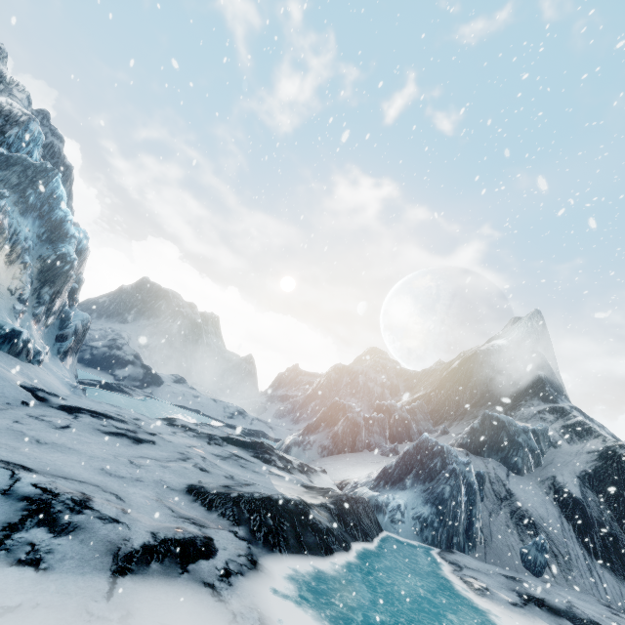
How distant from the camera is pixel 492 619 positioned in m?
10.5

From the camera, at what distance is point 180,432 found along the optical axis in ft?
68.6

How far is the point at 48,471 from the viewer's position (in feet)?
27.3

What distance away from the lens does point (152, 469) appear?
454 inches

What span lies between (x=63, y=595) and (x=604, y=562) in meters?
26.8

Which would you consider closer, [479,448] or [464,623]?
[464,623]

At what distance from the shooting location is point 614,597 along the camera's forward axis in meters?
16.4

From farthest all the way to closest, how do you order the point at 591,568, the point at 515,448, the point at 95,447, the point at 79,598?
the point at 515,448 → the point at 591,568 → the point at 95,447 → the point at 79,598

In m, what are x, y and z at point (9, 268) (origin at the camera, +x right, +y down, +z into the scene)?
(-19.80, -2.90, 20.41)

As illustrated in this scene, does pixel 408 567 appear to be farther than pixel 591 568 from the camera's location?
No

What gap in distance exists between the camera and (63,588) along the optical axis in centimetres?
496

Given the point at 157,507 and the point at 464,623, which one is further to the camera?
the point at 464,623

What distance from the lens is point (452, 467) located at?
70.1 ft

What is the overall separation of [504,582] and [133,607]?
631 inches

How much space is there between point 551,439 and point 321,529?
27.9 m

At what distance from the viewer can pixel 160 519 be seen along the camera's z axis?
793 cm

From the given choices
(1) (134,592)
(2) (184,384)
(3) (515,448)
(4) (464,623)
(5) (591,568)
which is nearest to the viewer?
(1) (134,592)

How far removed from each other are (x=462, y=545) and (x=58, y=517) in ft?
66.1

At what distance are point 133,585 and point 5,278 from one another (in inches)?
904

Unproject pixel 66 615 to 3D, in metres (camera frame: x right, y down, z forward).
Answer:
(-3.59, 4.43, 4.57)

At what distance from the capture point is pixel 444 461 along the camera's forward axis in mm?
22453

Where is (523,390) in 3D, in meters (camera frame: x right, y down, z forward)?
(26.81, 9.84, 39.62)

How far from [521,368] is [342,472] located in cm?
3203
